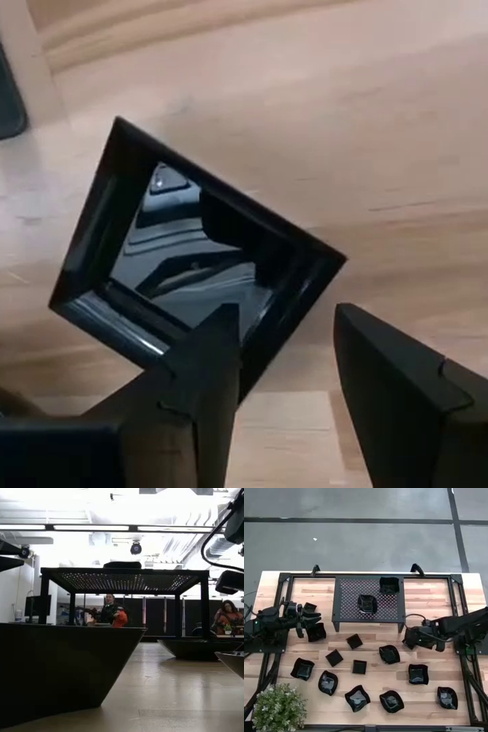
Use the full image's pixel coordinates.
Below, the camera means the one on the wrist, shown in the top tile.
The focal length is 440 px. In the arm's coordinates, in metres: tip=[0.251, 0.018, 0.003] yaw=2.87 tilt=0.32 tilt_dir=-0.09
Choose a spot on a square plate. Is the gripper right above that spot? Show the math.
Square plate: at (195, 258)
Spot straight below the gripper: (304, 293)
Gap right in the picture: about -0.031 m
Gap up in the picture: about 0.007 m
Picture right, in the arm's axes = (cos(yaw), sin(yaw)) = (cos(2.87), sin(2.87)) = (-0.963, 0.268)
Picture up, in the arm's axes = (-sin(yaw), cos(yaw)) = (-0.268, -0.963)
Move = gap right * picture right + gap up * picture up = -0.031 * (-0.963, 0.268) + 0.007 * (-0.268, -0.963) = (0.028, -0.015) m
New position = tip + move = (0.251, 0.018) + (0.028, -0.015) = (0.279, 0.003) m
Length of the move = sqrt(0.028^2 + (-0.015)^2) = 0.032 m
Lined up (within 0.02 m)? 0.032 >= 0.02, so no
